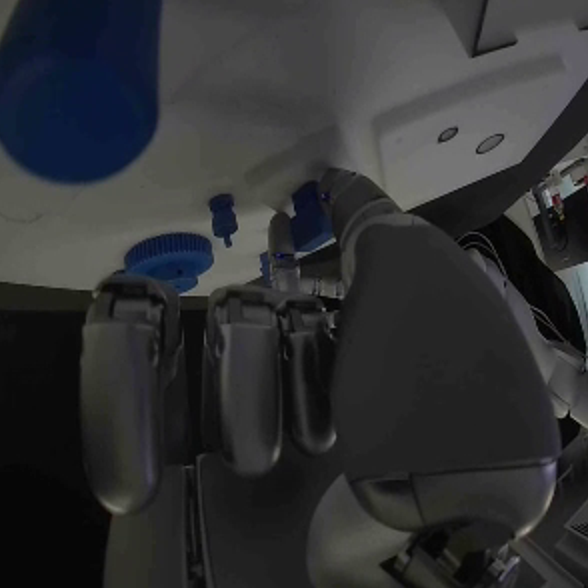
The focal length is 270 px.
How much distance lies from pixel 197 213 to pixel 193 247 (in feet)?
0.079

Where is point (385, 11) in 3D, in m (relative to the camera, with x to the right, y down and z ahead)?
(0.025, -0.069, 0.060)

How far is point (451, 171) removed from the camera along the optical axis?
0.576 ft

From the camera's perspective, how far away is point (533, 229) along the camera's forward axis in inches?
44.18

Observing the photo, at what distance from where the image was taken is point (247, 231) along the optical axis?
0.632 feet

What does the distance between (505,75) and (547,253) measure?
184.7 cm

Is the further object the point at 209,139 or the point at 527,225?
the point at 527,225

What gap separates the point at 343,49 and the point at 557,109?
18.5 cm

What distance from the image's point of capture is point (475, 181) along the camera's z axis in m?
0.216

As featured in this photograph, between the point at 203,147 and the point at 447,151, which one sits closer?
the point at 203,147

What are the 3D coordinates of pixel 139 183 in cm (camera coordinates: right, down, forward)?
(-7.0, -3.8, 10.6)

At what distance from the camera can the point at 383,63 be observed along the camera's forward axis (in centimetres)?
7.9

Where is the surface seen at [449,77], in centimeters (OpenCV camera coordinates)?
(6.6, -7.6, 8.8)

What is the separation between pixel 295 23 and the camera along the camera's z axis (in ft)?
0.195

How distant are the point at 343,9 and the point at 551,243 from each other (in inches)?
74.54

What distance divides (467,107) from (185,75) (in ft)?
0.410

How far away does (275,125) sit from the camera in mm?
101

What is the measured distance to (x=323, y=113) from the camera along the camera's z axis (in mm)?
100

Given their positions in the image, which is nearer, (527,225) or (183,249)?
(183,249)

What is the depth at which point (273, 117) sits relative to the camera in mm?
97

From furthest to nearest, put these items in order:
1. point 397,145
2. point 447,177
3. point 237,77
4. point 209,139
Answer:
point 447,177, point 397,145, point 209,139, point 237,77

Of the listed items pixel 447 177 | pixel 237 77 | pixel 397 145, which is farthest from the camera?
pixel 447 177
